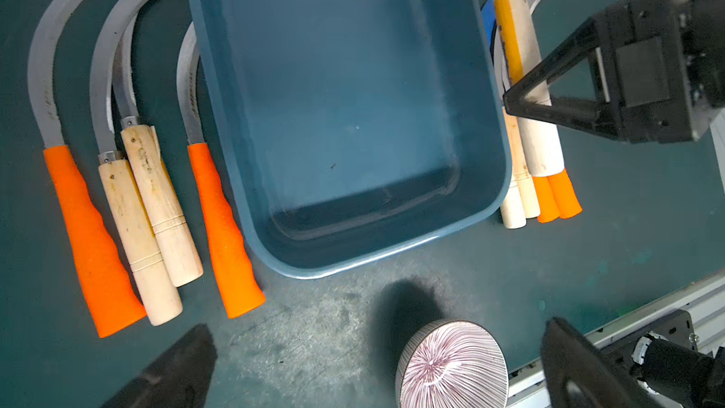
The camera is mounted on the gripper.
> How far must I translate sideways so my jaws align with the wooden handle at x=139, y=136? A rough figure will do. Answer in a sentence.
The side-to-side move that centers the gripper on the wooden handle at x=139, y=136 is 19 centimetres to the left.
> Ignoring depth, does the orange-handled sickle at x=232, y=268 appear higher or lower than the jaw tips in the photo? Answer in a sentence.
In the photo, the orange-handled sickle at x=232, y=268 appears higher than the jaw tips.
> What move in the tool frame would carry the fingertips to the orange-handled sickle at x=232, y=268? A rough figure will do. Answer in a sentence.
Move the gripper 12 centimetres to the left, 10 centimetres down and 15 centimetres forward.
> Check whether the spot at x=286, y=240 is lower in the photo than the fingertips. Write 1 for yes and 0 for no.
0.
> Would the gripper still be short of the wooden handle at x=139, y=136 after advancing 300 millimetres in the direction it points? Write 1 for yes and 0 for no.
0
